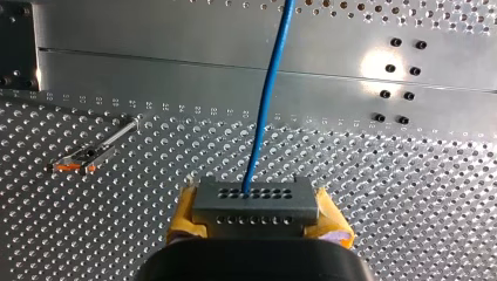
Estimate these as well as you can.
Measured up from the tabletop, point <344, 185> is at 0cm.
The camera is 43cm above the tabletop.
